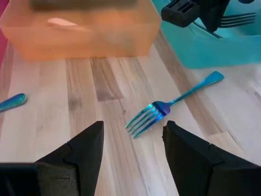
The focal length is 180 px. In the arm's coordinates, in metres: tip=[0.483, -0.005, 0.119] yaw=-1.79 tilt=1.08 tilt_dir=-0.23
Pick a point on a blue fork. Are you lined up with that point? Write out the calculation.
Blue fork: at (162, 106)
Going straight down, the gripper lands at: (124, 183)
Error right in the image ≈ 0.053 m
Error up in the image ≈ 0.092 m
Image right, in the arm's axes = (cos(yaw), sin(yaw)) = (cos(-1.79), sin(-1.79)) = (-0.217, -0.976)
Image up, in the arm's axes = (-sin(yaw), cos(yaw)) = (0.976, -0.217)
Move = error right × image right + error up × image up = 0.053 × (-0.217, -0.976) + 0.092 × (0.976, -0.217) = (0.078, -0.072) m
New position = tip + move = (0.483, -0.005) + (0.078, -0.072) = (0.561, -0.077) m
Length of the move = √(0.078² + (-0.072)²) = 0.106 m
Lined up (within 0.02 m)? 0.106 ≥ 0.02, so no
